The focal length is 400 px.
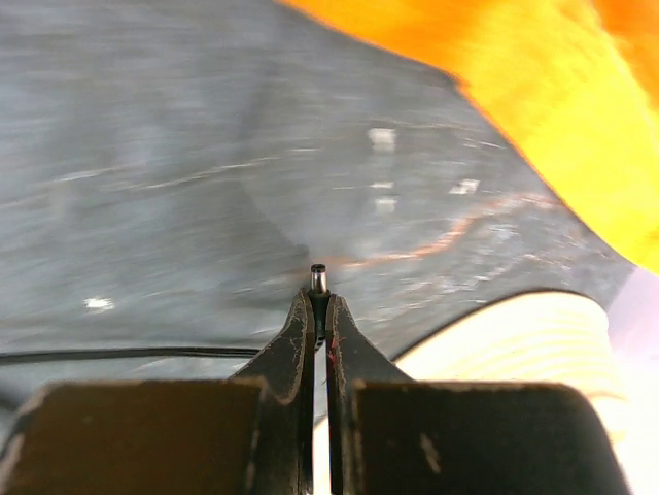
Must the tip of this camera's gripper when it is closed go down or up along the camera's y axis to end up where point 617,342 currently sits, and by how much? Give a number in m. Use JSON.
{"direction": "down", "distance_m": 0.052}

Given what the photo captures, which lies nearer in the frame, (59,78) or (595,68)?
(59,78)

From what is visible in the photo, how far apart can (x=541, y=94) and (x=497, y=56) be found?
1.15 inches

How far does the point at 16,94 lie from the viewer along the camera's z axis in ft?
0.294

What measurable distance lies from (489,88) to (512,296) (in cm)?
11.9

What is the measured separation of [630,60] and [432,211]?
8.7 cm

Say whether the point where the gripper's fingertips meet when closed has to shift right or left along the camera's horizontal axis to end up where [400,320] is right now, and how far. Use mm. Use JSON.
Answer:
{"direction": "right", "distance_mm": 35}

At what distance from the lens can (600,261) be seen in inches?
9.59

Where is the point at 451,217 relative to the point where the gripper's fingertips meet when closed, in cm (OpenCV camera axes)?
(5.4, -3.4, 1.9)

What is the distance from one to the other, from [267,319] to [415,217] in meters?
0.070

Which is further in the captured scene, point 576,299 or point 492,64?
point 576,299

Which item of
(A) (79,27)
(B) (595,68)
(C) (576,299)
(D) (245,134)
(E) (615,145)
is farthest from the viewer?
(C) (576,299)

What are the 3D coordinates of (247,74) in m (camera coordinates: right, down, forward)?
(-0.022, -0.047, 0.109)

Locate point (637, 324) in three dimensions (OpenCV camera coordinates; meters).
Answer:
(0.237, 0.058, 0.304)

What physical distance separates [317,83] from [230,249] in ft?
0.190

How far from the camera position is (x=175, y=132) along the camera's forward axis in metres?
0.107

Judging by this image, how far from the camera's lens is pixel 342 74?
0.120 meters

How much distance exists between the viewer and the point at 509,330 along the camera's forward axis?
8.37 inches

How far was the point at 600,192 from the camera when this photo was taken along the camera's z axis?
0.197m

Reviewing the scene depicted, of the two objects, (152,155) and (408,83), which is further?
(408,83)

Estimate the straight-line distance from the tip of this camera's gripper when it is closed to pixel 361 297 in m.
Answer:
0.024

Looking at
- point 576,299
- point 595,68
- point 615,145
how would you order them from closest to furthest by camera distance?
point 595,68 < point 615,145 < point 576,299

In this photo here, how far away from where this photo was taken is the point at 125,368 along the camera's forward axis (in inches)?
5.23

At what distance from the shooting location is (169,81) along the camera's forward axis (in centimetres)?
10.1

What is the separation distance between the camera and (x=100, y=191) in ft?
0.347

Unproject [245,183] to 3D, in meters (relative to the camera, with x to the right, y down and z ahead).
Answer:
(-0.025, -0.020, 0.122)

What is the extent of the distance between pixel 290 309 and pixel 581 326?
19.2cm
